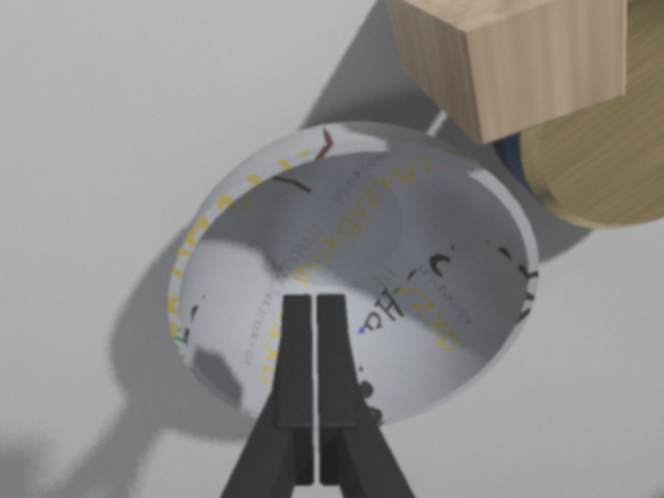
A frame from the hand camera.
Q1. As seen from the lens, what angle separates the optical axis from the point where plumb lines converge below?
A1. 34 deg

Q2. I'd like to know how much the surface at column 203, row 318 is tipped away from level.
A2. 76 deg

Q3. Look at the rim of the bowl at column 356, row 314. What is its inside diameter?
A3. 0.108 m

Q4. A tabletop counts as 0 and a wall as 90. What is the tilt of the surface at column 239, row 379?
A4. 84 deg

